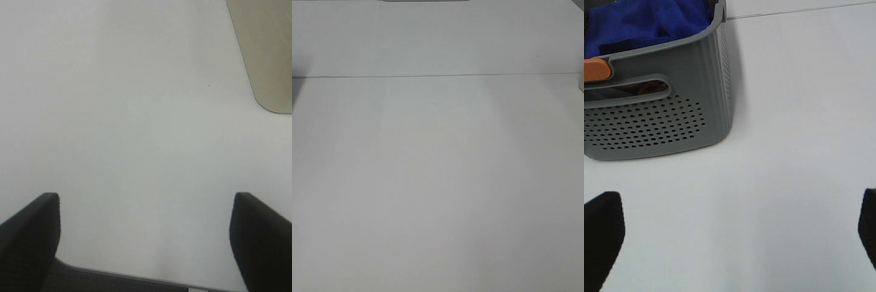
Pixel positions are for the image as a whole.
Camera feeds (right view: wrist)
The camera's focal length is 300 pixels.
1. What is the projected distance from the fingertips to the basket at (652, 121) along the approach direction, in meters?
Projected onto the approach axis, the distance from the fingertips to the basket at (652, 121) comes to 0.263m.
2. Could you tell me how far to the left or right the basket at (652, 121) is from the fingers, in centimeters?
For the fingers to line up with the basket at (652, 121), the hand should shift 11.0cm left.
